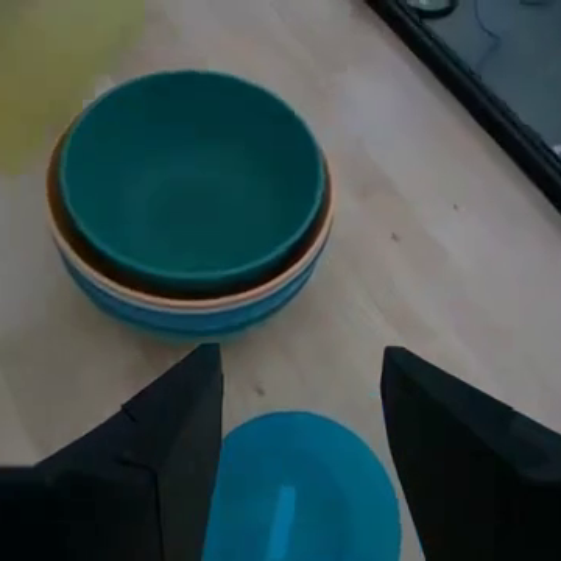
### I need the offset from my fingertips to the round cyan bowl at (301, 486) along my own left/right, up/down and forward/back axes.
right by 2.3cm, down by 18.1cm, forward by 16.1cm

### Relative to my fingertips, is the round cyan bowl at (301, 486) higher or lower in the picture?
lower

